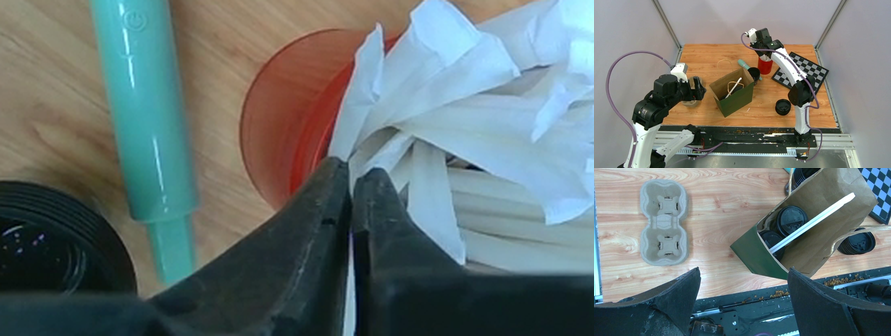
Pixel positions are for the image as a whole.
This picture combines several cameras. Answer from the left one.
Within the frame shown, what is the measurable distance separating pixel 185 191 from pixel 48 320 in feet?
0.969

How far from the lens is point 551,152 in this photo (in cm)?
15.3

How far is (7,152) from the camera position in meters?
0.336

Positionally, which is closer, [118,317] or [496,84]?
[118,317]

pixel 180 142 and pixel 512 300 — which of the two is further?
pixel 180 142

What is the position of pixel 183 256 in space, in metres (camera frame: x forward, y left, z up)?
(0.341, 0.052, -0.040)

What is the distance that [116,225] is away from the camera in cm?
35.3

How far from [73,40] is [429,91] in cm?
22.5

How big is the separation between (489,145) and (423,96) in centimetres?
2.0

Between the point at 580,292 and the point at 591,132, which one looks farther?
the point at 591,132

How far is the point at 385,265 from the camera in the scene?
0.294 ft

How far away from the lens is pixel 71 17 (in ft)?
1.083

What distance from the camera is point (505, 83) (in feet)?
0.516

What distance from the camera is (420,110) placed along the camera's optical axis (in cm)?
16.3

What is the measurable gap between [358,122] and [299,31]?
0.633 feet

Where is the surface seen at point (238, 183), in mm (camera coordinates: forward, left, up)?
(362, 29, -7)

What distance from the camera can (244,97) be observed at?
0.354 metres

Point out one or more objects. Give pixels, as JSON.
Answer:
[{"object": "red cup", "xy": [283, 115]}]
